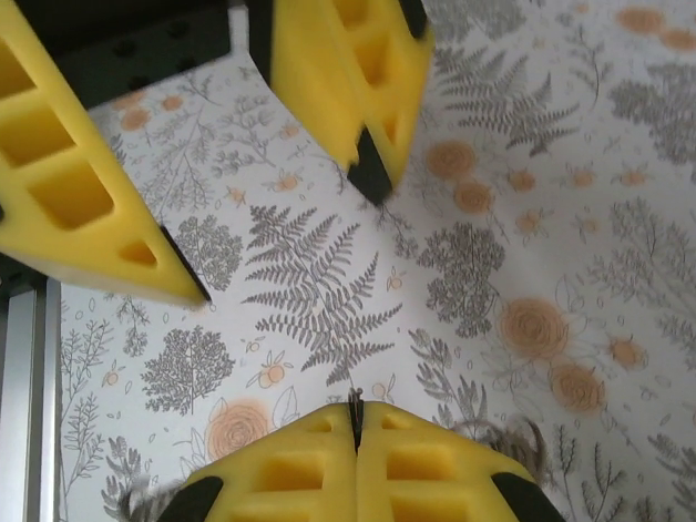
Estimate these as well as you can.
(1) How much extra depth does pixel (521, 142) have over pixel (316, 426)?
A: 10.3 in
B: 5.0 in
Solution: A
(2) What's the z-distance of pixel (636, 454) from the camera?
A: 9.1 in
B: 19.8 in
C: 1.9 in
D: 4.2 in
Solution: A
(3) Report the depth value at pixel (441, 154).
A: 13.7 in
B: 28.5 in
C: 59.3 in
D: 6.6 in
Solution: A
